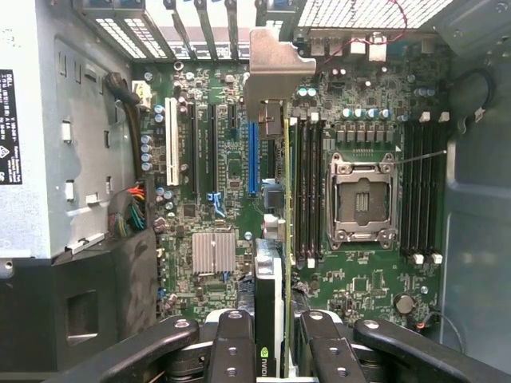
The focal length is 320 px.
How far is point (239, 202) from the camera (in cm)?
33.2
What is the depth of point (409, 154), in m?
0.331
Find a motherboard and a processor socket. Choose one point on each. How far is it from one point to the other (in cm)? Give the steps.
Motherboard: pixel (362, 117), depth: about 32.6 cm
Processor socket: pixel (361, 187), depth: about 33.1 cm
Offset in the image plane: about 7.3 cm
Depth offset = 33.1 - 32.6 = 0.5 cm
Straight-line distance = sqrt(offset in the image plane^2 + depth offset^2) = sqrt(7.3^2 + 0.5^2) = 7.3 cm
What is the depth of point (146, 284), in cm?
27.8
